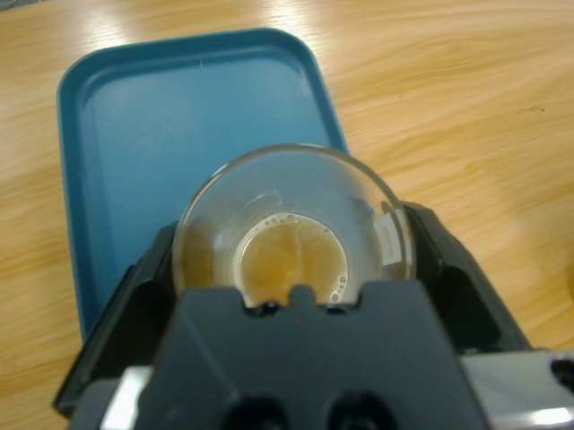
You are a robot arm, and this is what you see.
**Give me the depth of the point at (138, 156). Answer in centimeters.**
17.1 centimeters.

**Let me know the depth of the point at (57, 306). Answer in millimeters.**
147 millimeters.

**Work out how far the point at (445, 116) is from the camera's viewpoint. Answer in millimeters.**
208 millimeters.

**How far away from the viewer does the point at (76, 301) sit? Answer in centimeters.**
14.9 centimeters.

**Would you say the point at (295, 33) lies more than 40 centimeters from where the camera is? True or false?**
False.

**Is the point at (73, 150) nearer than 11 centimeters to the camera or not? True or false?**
False.

